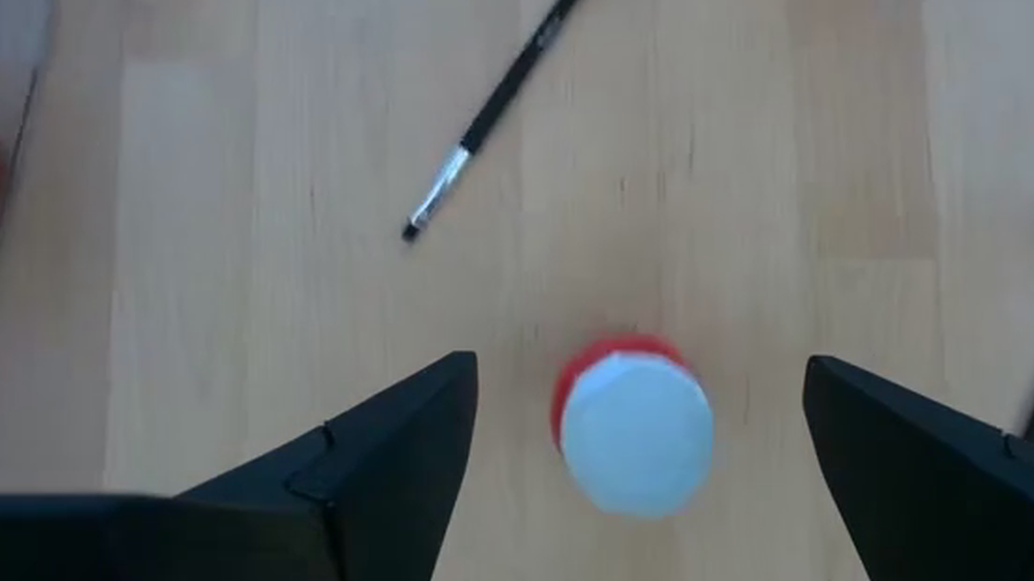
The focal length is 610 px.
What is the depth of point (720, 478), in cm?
19.9
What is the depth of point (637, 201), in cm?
20.6
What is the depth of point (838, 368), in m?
0.098
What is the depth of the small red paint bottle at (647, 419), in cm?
10.6
